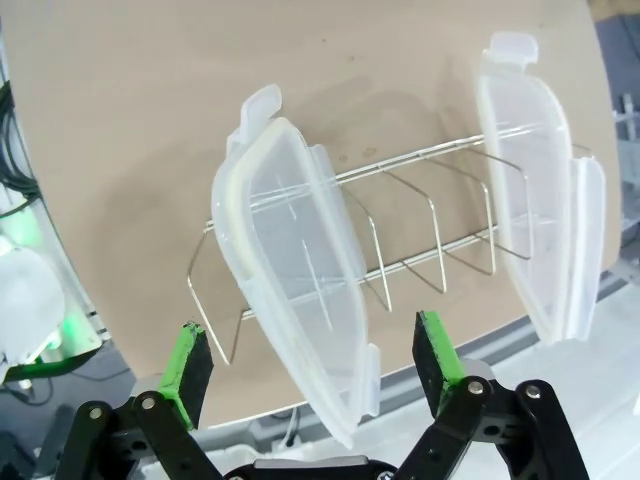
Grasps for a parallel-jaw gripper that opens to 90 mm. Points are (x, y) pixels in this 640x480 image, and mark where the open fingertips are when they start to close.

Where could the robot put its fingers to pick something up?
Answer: [[257, 377], [403, 322]]

